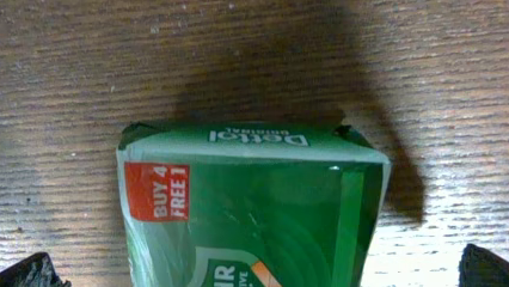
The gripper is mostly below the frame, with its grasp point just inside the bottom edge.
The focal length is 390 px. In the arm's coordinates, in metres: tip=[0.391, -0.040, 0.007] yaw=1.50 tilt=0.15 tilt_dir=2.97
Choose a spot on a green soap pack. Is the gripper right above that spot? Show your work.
Green soap pack: pixel (251, 197)
Spot straight below the gripper: (240, 275)
Offset right in the image ≈ 0.002 m
Offset up in the image ≈ 0.027 m
Image right, in the arm's axes = (cos(yaw), sin(yaw)) = (cos(1.50), sin(1.50)) = (0.071, 0.997)
Image up, in the arm's axes = (-sin(yaw), cos(yaw)) = (-0.997, 0.071)
Move = offset right · image right + offset up · image up = 0.002 · (0.071, 0.997) + 0.027 · (-0.997, 0.071) = (-0.027, 0.004) m
Target = tip + move = (0.391, -0.040) + (-0.027, 0.004) = (0.364, -0.036) m
Distance to move = √((-0.027)² + 0.004²) = 0.027 m
Lined up (within 0.02 m)? 0.027 ≥ 0.02, so no
